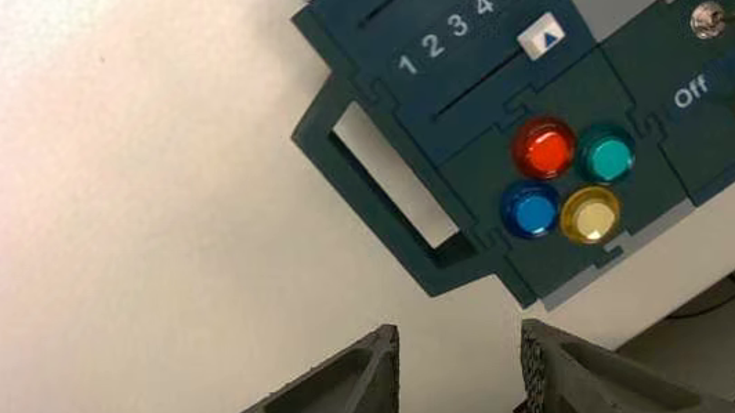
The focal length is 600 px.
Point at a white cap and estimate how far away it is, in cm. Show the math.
Pixel: (543, 36)
Edge pixels: (523, 50), (559, 22)
Apparent size = sqrt((559 - 523)^2 + (50 - 22)^2) = 46 px
Actual size ≈ 2.0 cm
Distance = focal length * actual size / apparent size = 600 * 2.0 / 46 = 26.1 cm
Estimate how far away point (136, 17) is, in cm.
34.7
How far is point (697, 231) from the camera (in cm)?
43.5
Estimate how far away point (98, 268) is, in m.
0.404
